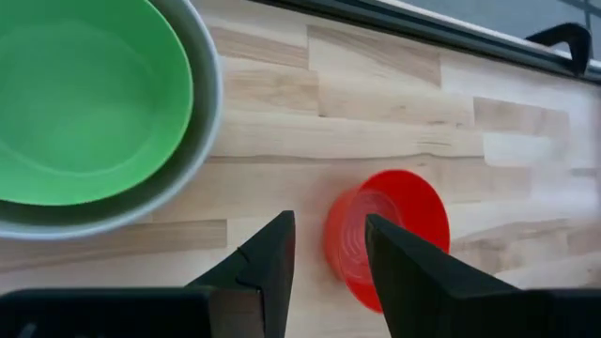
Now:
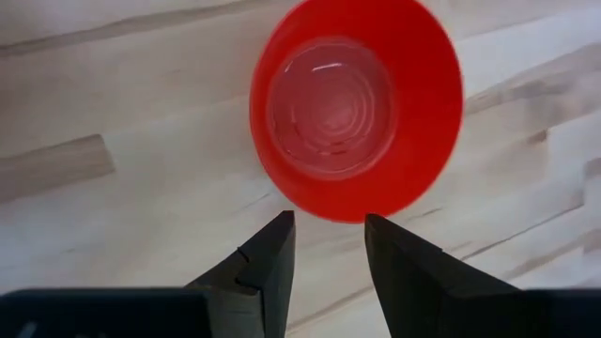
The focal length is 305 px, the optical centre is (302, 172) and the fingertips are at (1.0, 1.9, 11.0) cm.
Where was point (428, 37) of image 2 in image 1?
[429, 200]
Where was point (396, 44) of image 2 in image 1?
[410, 201]
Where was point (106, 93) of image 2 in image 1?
[240, 194]
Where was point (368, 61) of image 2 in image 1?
[390, 206]
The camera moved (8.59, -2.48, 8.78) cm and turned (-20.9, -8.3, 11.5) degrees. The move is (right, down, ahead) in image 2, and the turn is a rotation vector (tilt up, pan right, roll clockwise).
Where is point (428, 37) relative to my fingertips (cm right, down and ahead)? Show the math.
Match in image 1: (429, 200)
Lens distortion: small
With the camera's turn undone = (429, 200) rotated by (20.9, 8.3, -11.5) degrees = (485, 50)
Parallax in x = 485 - 428 = 57 px
Pixels from centre = 485 - 302 = 183 px
Depth = (focal length · move right - pixels from centre · move ahead) / parallax = (305 · 8.59 - 183 · 8.78) / 57 = (2619.95 - 1606.74) / 57 = 1013.21 / 57 = 17.8 cm
Right of the camera = (x - centre x) · depth / focal length = (428 - 302) · 17.8 / 305 = 7.4 cm
Down from the camera = (y - centre y) · depth / focal length = (37 - 172) · 17.8 / 305 = -7.9 cm
From the fingertips = (right, down, depth) - fingertips = (7.4, -7.9, 17.8) - (1.0, 1.9, 11.0) = (6.4, -9.8, 6.8) cm
If I closed now, would that point be between the fingertips? no
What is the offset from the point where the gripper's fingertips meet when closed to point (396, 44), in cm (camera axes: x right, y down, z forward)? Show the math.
Match in image 1: (410, 201)
Lens distortion: small
With the camera's turn undone = (410, 201) rotated by (20.9, 8.3, -11.5) degrees = (462, 56)
Parallax in x = 462 - 396 = 66 px
Pixels from centre = 462 - 302 = 160 px
Depth = (focal length · move right - pixels from centre · move ahead) / parallax = (305 · 8.59 - 160 · 8.78) / 66 = (2619.95 - 1404.8) / 66 = 1215.15 / 66 = 18.4 cm
Right of the camera = (x - centre x) · depth / focal length = (396 - 302) · 18.4 / 305 = 5.7 cm
Down from the camera = (y - centre y) · depth / focal length = (44 - 172) · 18.4 / 305 = -7.7 cm
From the fingertips = (right, down, depth) - fingertips = (5.7, -7.7, 18.4) - (1.0, 1.9, 11.0) = (4.7, -9.6, 7.4) cm
If I closed now, would that point be between the fingertips? no
